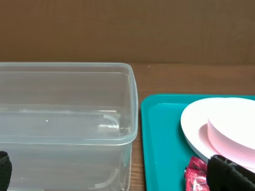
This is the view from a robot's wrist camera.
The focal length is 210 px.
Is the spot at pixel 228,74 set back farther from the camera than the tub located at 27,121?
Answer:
yep
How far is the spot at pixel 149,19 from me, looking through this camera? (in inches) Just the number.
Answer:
21.8
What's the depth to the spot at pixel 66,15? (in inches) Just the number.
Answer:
21.5
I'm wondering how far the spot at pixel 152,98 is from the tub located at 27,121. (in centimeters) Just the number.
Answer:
24.6
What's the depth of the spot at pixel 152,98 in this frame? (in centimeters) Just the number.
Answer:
42.6
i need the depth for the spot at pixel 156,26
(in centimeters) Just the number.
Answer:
56.2
